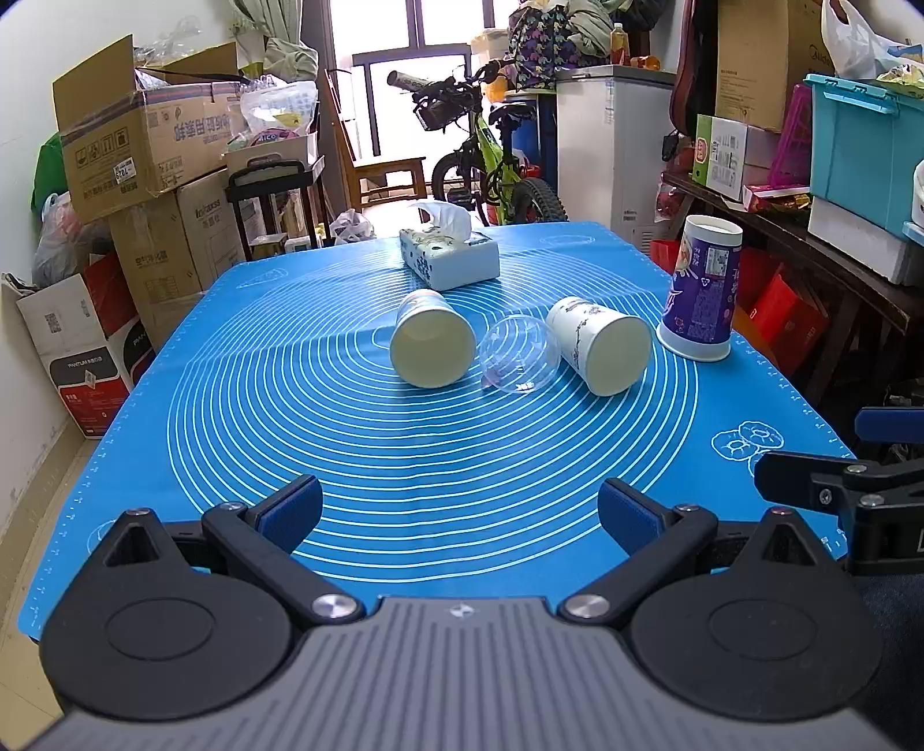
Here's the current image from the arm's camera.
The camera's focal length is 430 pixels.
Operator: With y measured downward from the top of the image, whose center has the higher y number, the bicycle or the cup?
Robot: the cup
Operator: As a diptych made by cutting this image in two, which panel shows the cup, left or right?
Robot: right
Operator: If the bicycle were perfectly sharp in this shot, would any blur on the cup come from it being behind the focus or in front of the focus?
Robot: in front of the focus
